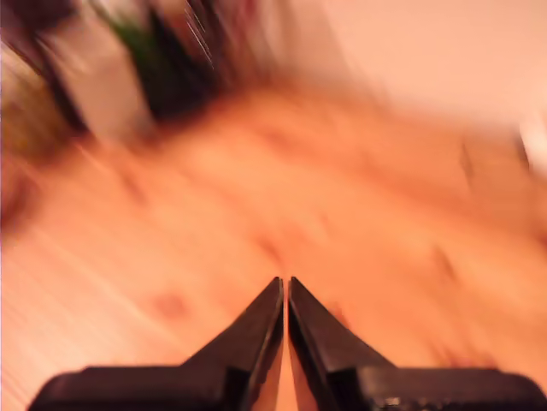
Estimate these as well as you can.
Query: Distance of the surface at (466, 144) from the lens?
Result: about 0.609 m
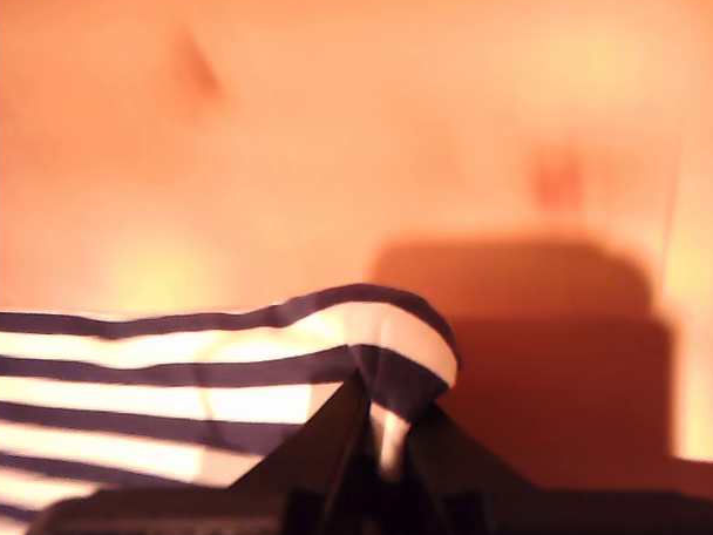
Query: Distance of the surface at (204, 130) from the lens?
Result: about 0.250 m
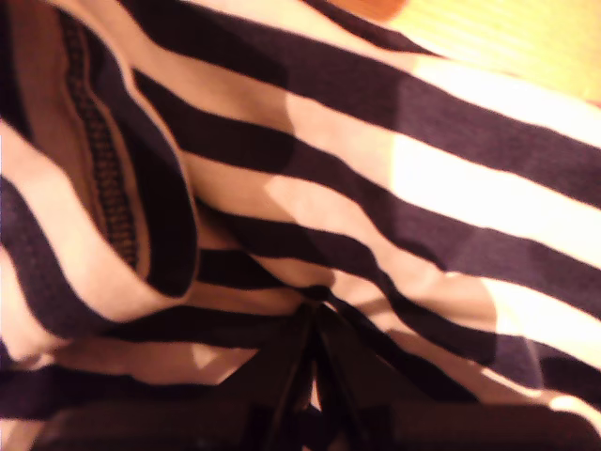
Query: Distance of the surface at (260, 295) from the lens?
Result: about 0.125 m
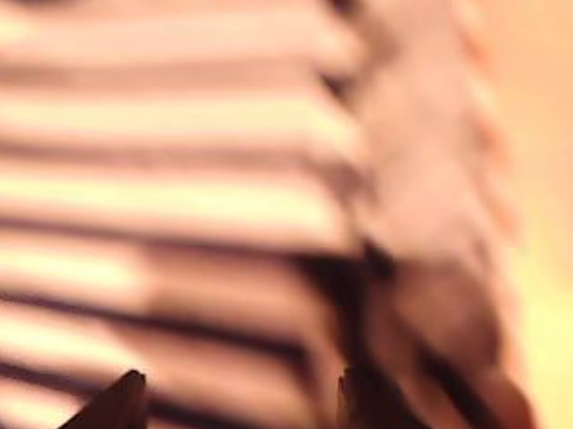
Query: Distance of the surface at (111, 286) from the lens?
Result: about 0.246 m
